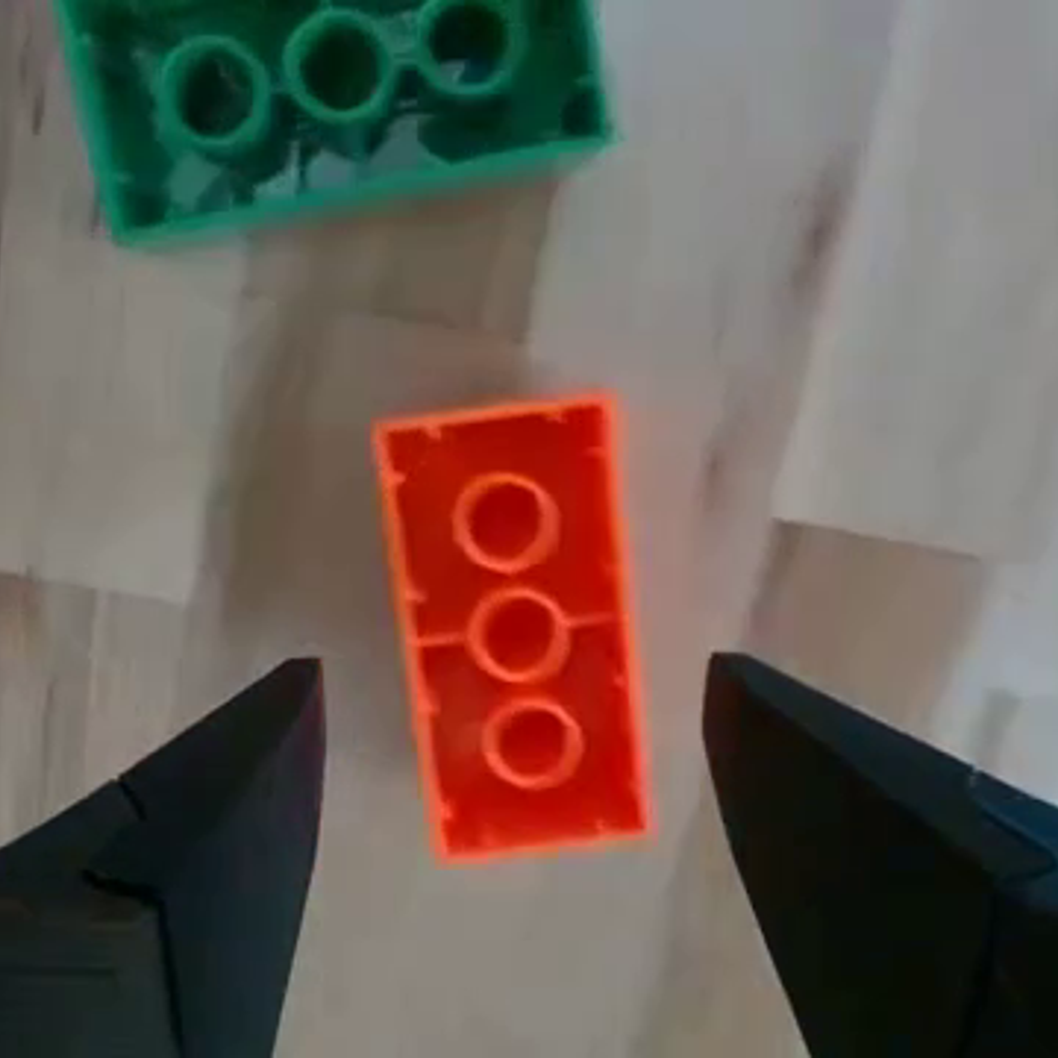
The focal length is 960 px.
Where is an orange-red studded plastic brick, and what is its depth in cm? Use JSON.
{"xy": [501, 624], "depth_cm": 13.1}
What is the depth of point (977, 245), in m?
0.142
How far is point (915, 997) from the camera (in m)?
0.067
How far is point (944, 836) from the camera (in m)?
0.064
